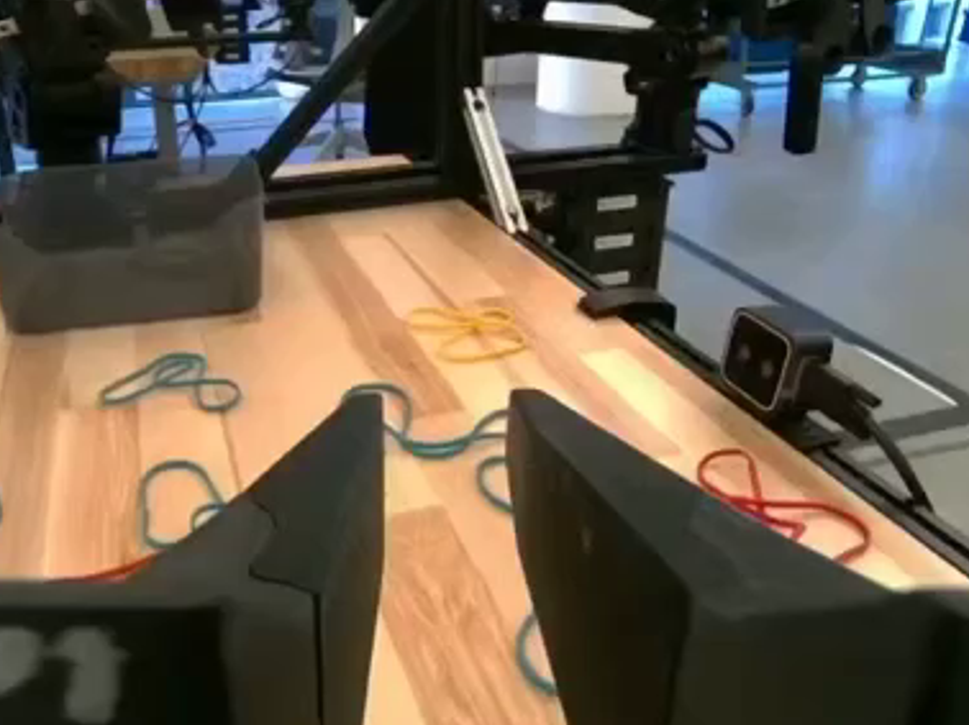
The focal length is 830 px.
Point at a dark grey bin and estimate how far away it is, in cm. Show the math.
Pixel: (119, 242)
Endpoints: (112, 165), (128, 321)
Size in the image = sqrt((128 - 112)^2 + (321 - 165)^2) = 157 px
Actual size ≈ 11.2 cm
Depth = focal length * actual size / size in the image = 830 * 11.2 / 157 = 59.2 cm
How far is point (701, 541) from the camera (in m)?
0.066
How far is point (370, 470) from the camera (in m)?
0.085
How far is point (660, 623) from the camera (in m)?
0.063
